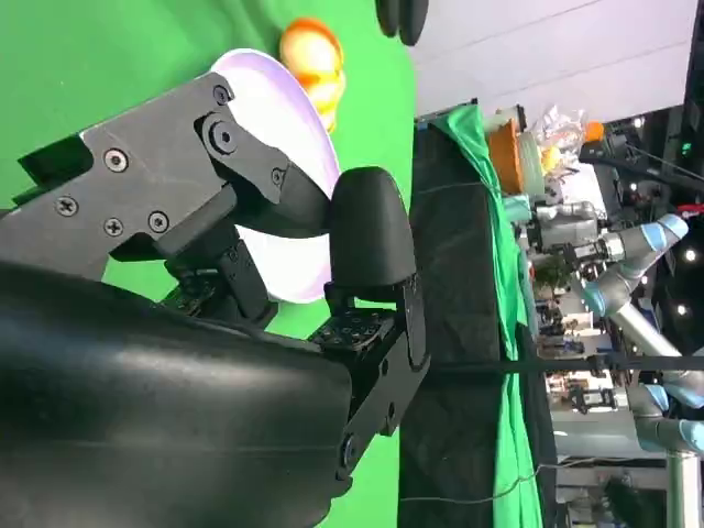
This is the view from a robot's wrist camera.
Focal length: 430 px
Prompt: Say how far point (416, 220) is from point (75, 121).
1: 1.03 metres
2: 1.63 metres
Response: 1

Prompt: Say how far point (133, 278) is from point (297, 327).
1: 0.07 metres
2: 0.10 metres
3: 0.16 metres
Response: 3

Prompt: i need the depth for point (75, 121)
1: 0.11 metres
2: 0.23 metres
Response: 2

